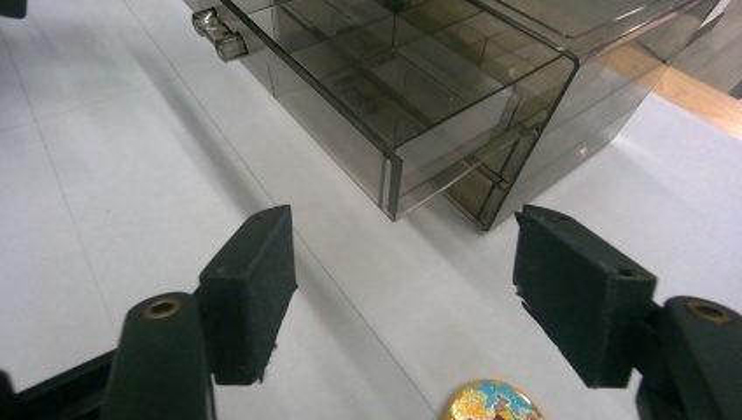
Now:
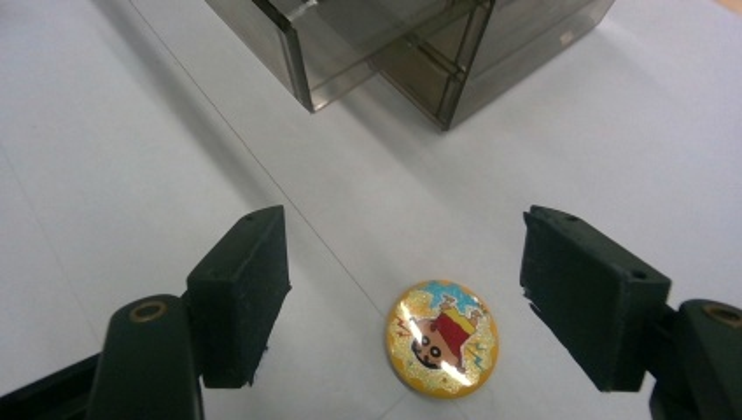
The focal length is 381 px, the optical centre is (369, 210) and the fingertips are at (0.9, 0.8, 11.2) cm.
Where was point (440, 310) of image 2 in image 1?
[495, 412]
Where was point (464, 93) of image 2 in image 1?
[507, 199]
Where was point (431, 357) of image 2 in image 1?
out of view
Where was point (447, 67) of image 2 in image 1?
[491, 177]
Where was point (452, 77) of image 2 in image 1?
[495, 185]
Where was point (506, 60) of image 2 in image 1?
[543, 172]
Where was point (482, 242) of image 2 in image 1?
[528, 340]
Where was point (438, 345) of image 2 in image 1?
out of view
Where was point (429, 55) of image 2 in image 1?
[479, 169]
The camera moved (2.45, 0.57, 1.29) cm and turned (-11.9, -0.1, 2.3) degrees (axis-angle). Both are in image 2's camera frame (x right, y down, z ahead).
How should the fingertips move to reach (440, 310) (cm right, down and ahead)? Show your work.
In image 1: (495, 412)
Lens distortion: small
Corrected for the turn = (495, 412) rotated by (11.9, 0.1, -2.3) degrees = (492, 315)
Parallax in x = 492 - 440 = 52 px
Pixels from centre = 492 - 369 = 123 px
Depth = (focal length · move right - pixels from centre · move ahead) / parallax = (381 · 2.45 - 123 · 1.29) / 52 = (933.45 - 158.67) / 52 = 774.78 / 52 = 14.9 cm
Right of the camera = (x - centre x) · depth / focal length = (440 - 369) · 14.9 / 381 = 2.8 cm
Down from the camera = (y - centre y) · depth / focal length = (310 - 210) · 14.9 / 381 = 3.9 cm
Offset = (right, down, depth) - fingertips = (2.8, 3.9, 14.9) - (0.9, 0.8, 11.2) = (1.9, 3.1, 3.7) cm
Is that point where the fingertips would close? no
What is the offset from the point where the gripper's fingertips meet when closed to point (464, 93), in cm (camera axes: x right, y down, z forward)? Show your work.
In image 1: (507, 199)
Lens distortion: small
Corrected for the turn = (507, 199) rotated by (11.9, 0.1, -2.3) degrees = (510, 112)
Parallax in x = 510 - 464 = 46 px
Pixels from centre = 510 - 369 = 141 px
Depth = (focal length · move right - pixels from centre · move ahead) / parallax = (381 · 2.45 - 141 · 1.29) / 46 = (933.45 - 181.89) / 46 = 751.56 / 46 = 16.3 cm
Right of the camera = (x - centre x) · depth / focal length = (464 - 369) · 16.3 / 381 = 4.1 cm
Down from the camera = (y - centre y) · depth / focal length = (93 - 210) · 16.3 / 381 = -5.0 cm
Offset = (right, down, depth) - fingertips = (4.1, -5.0, 16.3) - (0.9, 0.8, 11.2) = (3.2, -5.8, 5.1) cm
Is that point where the fingertips would close? no
